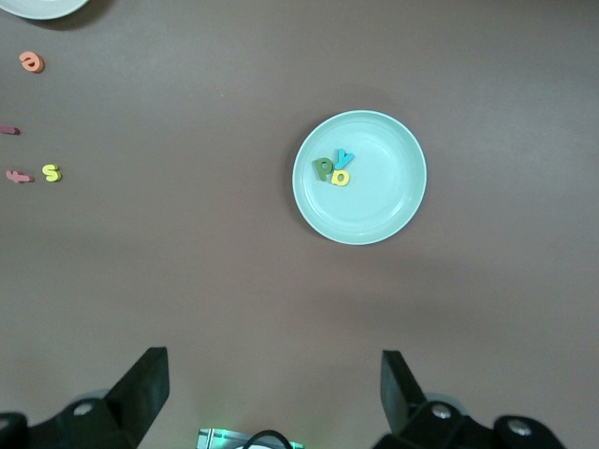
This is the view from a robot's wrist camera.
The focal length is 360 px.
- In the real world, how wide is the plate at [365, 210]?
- 19.8 centimetres
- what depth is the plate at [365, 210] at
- 56.6 centimetres
